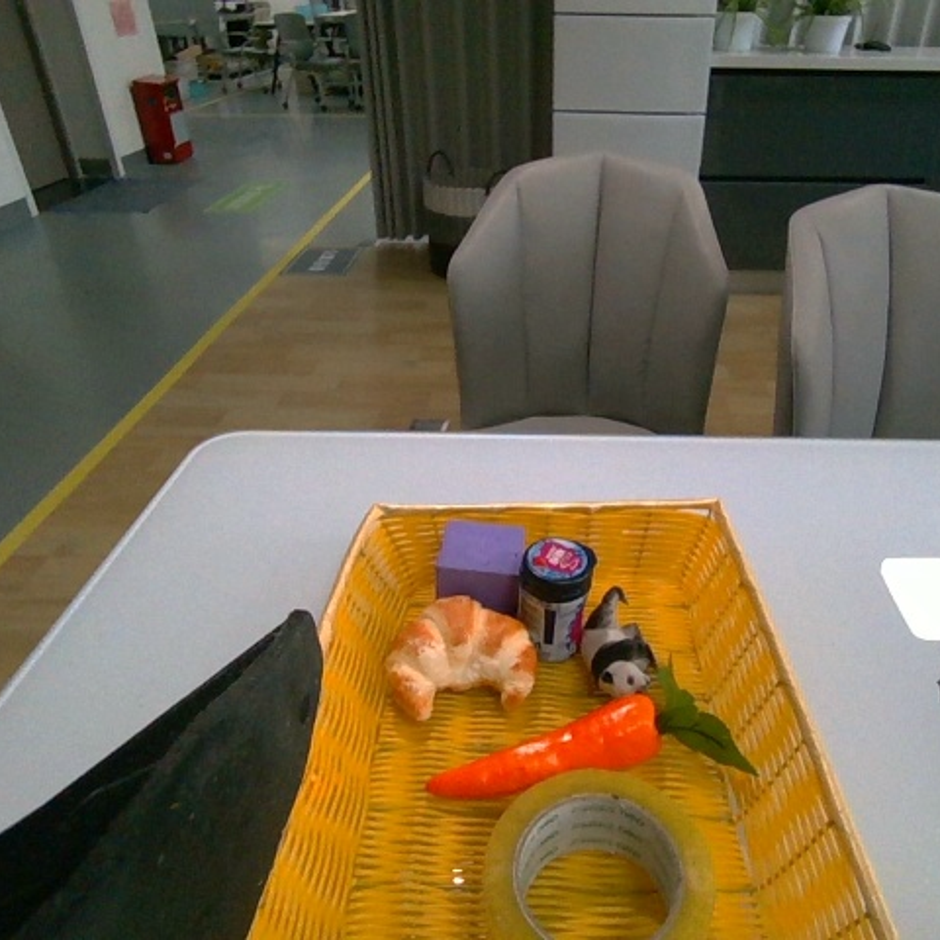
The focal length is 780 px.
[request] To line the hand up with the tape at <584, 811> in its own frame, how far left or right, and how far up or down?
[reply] 7 millimeters to the right, 283 millimeters down.
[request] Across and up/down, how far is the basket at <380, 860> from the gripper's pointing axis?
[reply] 102 millimeters to the left, 317 millimeters down.
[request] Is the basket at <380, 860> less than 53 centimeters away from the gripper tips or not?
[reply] Yes.
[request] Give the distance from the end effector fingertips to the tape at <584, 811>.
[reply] 340 millimeters.
